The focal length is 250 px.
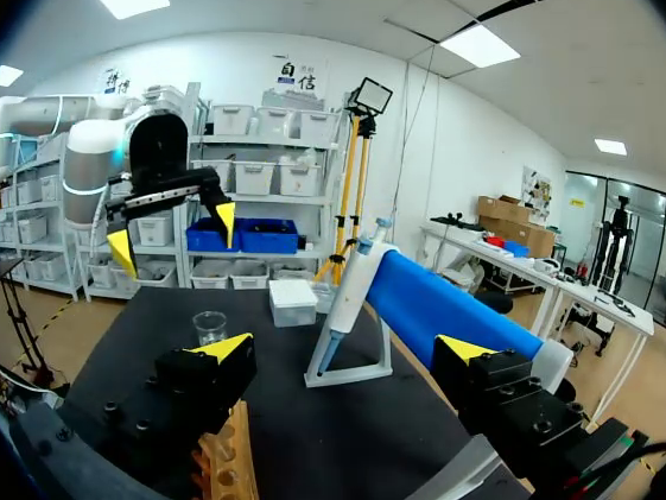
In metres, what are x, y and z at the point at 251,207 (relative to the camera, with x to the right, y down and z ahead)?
(-0.762, -0.395, 2.219)

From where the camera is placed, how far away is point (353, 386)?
0.400 meters

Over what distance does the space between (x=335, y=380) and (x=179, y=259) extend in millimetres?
1750

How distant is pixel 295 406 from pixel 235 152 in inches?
81.95

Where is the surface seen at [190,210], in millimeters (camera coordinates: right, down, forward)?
(-1157, -315, 1780)

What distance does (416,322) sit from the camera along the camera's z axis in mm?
208

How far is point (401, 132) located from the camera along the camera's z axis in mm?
2404

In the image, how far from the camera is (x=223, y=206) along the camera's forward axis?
0.717 ft

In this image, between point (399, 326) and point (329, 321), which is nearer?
point (399, 326)

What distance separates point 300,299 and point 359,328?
0.156m

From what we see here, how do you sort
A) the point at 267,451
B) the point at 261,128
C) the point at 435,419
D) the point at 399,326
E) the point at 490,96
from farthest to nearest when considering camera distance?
the point at 490,96
the point at 261,128
the point at 435,419
the point at 267,451
the point at 399,326

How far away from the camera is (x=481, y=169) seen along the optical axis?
282.1cm

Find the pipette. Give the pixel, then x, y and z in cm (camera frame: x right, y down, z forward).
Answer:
(347, 286), at (1.6, 4.2, 28.5)

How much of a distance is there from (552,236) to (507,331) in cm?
366.9

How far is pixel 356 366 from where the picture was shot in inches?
17.99

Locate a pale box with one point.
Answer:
(295,299)

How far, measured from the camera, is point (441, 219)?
2292 mm

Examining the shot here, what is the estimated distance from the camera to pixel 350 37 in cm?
182.8

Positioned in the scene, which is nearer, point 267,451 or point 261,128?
point 267,451

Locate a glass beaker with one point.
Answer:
(211, 324)
